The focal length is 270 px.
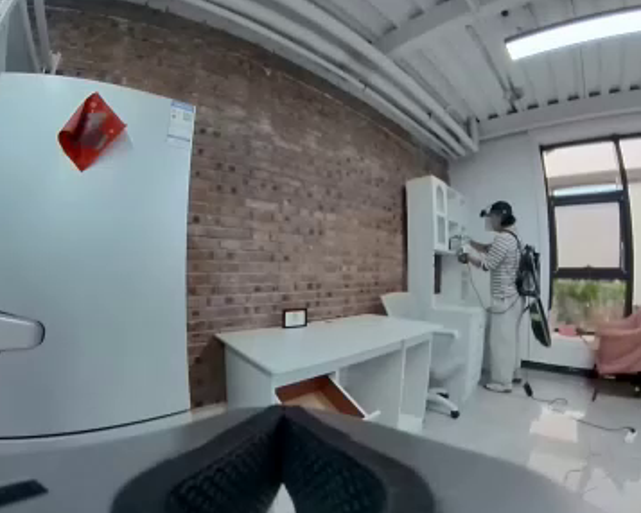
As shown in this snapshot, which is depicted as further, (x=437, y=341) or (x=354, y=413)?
(x=437, y=341)

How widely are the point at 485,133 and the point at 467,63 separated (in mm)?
1154

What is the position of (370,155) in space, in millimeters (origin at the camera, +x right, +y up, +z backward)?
(434, 859, -2248)

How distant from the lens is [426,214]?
2.339 metres

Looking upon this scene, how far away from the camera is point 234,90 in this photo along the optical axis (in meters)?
1.401

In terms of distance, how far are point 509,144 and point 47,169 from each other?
13.180ft

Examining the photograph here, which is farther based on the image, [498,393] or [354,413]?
[498,393]

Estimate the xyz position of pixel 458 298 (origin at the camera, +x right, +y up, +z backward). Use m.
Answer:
(1.482, -0.432, -2.758)

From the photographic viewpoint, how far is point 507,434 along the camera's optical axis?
1.473m

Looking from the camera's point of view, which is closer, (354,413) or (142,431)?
(142,431)

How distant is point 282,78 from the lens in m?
1.649

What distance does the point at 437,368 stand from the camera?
1.701 meters

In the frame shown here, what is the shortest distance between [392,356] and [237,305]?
0.908 m

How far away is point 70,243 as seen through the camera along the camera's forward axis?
1.459 ft

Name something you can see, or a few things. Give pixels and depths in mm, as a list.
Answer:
- drawer (322, 395): 1106 mm

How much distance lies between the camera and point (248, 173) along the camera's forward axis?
145.4 centimetres

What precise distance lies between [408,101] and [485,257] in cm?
147.5

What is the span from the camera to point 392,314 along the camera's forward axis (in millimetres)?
2008
